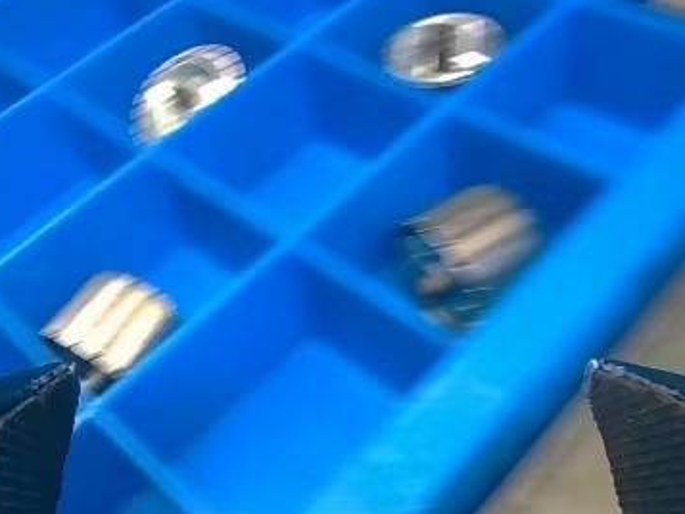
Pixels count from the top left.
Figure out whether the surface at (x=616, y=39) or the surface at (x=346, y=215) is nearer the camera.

surface at (x=346, y=215)

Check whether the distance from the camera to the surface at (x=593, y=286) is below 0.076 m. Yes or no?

no

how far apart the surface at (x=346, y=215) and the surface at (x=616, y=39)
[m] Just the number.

0.097

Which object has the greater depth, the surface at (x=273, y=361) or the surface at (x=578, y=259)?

surface at (x=273, y=361)

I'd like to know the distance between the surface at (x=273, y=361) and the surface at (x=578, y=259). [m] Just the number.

0.082

